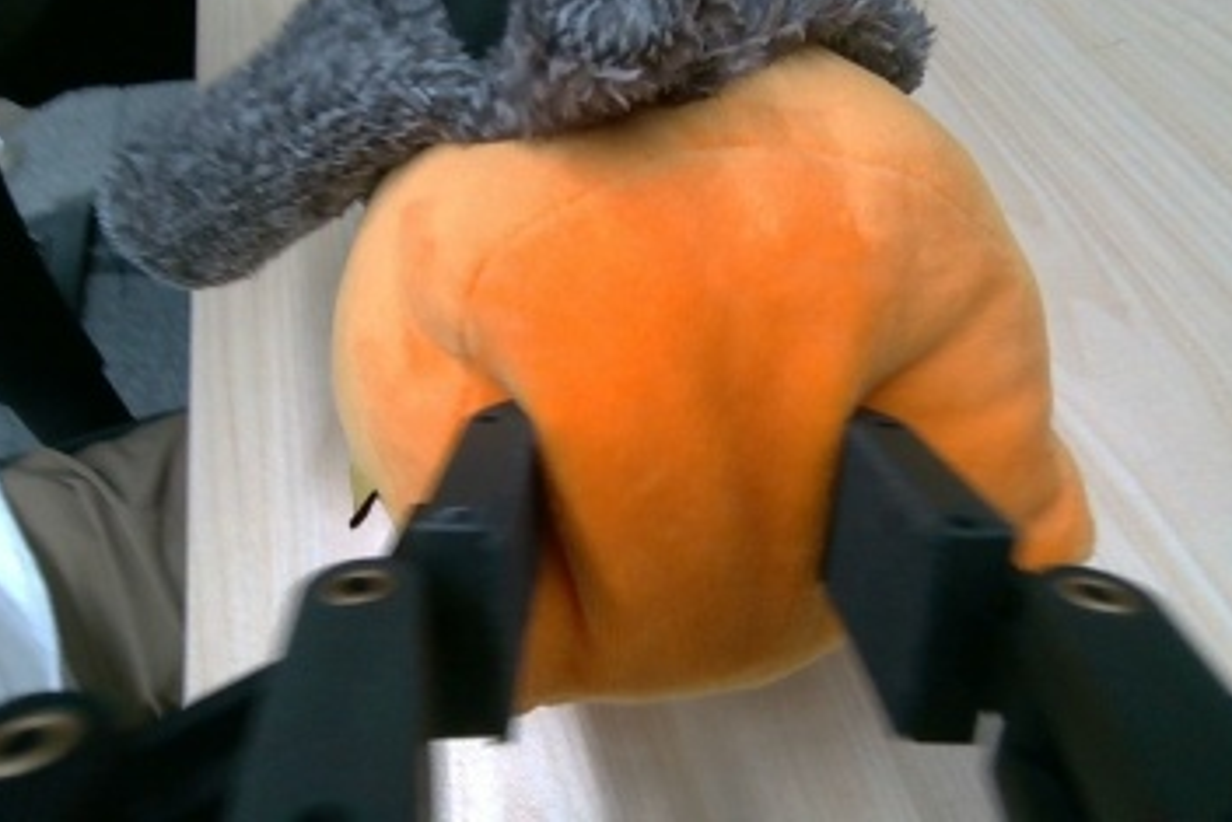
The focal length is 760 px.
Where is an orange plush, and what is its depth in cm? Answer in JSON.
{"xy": [705, 271], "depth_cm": 8.3}
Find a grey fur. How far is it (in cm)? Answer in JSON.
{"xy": [365, 89], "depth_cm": 11.6}
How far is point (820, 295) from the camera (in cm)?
8.4
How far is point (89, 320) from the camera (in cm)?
114.8
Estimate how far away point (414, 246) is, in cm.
9.1
